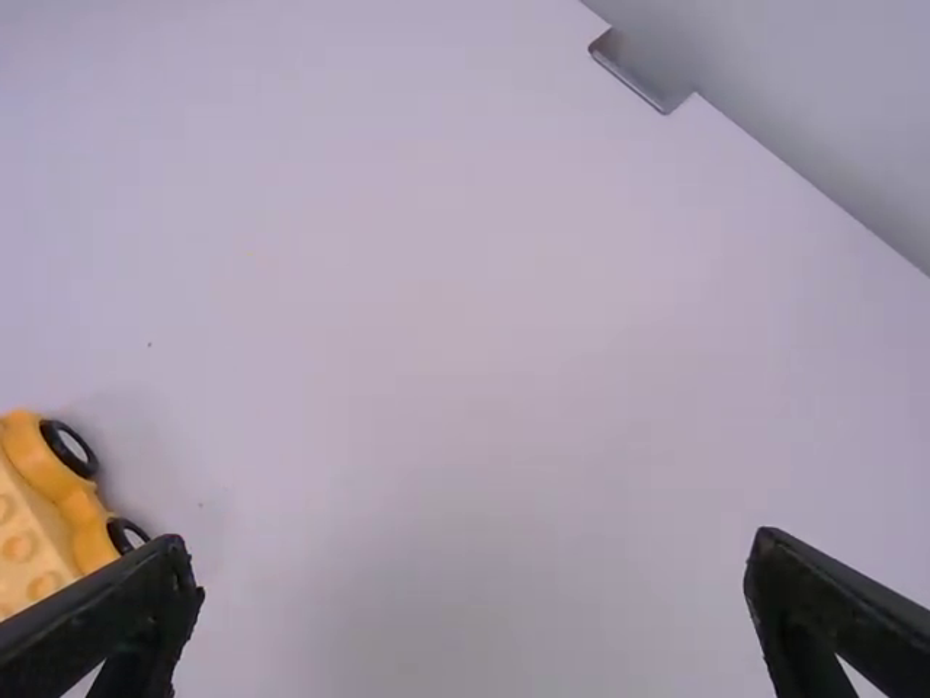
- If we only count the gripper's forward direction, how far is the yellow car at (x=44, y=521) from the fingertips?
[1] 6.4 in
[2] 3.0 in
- [2] 3.0 in
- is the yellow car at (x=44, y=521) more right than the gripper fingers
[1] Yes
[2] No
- [2] No
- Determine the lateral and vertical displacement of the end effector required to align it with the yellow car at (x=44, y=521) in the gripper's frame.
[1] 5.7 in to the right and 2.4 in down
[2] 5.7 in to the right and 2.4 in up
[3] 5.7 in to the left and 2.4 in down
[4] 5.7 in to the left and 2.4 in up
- [3] 5.7 in to the left and 2.4 in down
